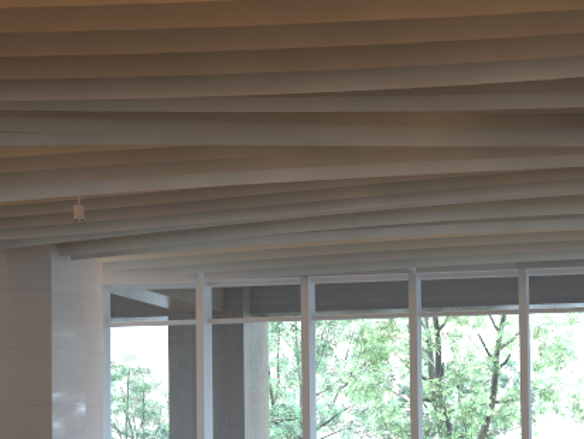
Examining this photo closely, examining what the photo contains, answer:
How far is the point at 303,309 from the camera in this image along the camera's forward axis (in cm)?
1592

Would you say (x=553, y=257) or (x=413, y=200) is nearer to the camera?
(x=413, y=200)

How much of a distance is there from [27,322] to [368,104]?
23.5ft

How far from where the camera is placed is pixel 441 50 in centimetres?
744

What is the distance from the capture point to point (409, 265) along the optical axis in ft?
49.7

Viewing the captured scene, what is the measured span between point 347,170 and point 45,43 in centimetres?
307

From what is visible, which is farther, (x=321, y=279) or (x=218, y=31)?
(x=321, y=279)

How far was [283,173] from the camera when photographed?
1035 centimetres

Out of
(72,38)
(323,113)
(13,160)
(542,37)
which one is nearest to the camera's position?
(542,37)

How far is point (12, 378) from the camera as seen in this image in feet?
46.5

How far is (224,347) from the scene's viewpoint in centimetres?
1636

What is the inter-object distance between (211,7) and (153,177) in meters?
3.47

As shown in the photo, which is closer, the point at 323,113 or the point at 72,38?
the point at 72,38

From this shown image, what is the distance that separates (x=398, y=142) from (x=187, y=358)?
26.4 feet

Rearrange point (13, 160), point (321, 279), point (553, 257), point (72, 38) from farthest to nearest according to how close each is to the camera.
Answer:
point (321, 279) > point (553, 257) > point (13, 160) > point (72, 38)

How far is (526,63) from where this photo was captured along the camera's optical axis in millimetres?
7435

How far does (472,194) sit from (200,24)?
13.5 feet

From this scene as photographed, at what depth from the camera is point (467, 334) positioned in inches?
610

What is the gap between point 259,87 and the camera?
786 cm

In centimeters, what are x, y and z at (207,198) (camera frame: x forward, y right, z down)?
(1196, -76, -17)

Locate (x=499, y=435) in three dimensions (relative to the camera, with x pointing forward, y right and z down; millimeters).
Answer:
(15152, 2530, 2631)

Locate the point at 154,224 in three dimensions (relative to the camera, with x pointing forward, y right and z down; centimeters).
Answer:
(1250, -129, 7)

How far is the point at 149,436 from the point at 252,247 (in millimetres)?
2975
